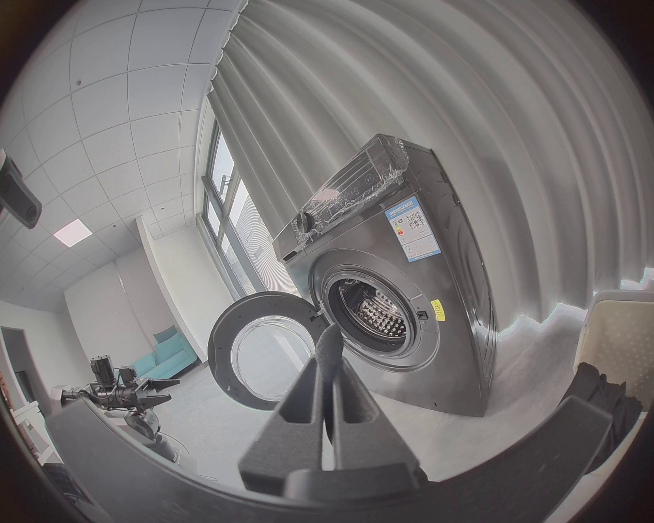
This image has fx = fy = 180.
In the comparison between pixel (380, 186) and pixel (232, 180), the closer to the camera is pixel (380, 186).
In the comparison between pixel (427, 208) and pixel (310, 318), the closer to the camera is pixel (427, 208).
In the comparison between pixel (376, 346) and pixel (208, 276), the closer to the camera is pixel (376, 346).
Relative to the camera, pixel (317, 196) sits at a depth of 42.9 cm.
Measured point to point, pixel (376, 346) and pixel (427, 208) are 49.6 cm apart.
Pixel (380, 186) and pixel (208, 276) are 412.8 cm apart.
